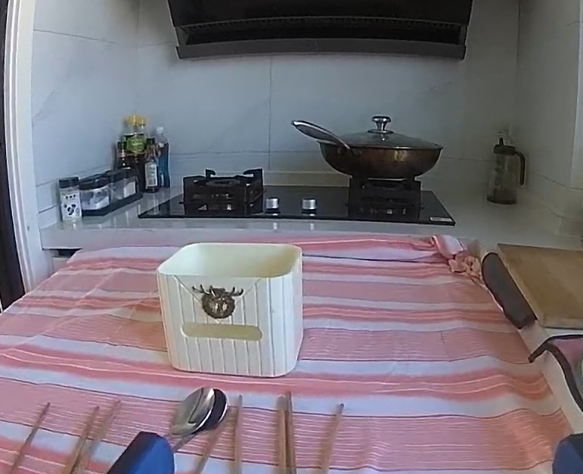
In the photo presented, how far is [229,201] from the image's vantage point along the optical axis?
122.5 cm

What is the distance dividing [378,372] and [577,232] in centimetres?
70.8

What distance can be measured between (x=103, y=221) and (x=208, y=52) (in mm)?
637

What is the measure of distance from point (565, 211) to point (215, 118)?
3.633 ft

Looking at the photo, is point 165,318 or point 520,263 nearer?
point 165,318

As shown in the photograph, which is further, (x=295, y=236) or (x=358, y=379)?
(x=295, y=236)

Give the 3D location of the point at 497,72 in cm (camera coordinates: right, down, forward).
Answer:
(63.5, -54.9, 132.6)

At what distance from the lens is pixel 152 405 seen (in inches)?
18.81

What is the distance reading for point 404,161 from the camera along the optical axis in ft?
3.567

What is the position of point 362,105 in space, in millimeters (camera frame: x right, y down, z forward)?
(216, -423, 1437)

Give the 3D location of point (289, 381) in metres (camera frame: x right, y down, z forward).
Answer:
(-0.005, 0.166, 0.522)

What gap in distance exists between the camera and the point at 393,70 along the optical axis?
1393 mm

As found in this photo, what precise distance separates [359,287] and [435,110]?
84.9 cm

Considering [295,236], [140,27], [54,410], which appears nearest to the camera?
[54,410]

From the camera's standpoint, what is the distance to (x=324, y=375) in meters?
0.530

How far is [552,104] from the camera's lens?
101.8 cm

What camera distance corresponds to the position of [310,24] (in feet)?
4.225

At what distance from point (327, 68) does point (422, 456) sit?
1.281 meters

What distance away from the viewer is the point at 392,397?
1.575ft

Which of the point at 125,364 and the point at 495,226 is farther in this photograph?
the point at 495,226

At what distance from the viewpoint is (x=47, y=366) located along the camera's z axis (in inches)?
21.73

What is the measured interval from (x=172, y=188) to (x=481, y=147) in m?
1.011

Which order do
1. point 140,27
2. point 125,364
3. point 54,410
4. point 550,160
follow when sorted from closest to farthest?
point 54,410 → point 125,364 → point 550,160 → point 140,27
